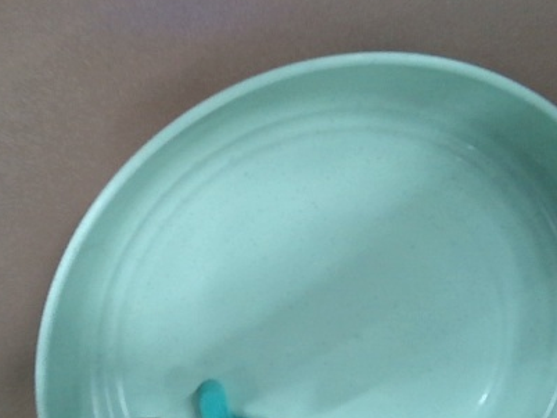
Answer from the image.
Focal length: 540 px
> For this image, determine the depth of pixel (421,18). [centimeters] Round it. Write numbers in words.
eighteen centimetres
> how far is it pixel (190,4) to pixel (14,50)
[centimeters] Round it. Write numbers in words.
five centimetres
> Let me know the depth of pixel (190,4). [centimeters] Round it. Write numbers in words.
sixteen centimetres
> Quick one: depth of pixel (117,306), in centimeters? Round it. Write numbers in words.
sixteen centimetres
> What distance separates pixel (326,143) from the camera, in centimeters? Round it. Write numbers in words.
seventeen centimetres
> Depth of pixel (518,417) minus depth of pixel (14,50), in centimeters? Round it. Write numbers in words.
four centimetres
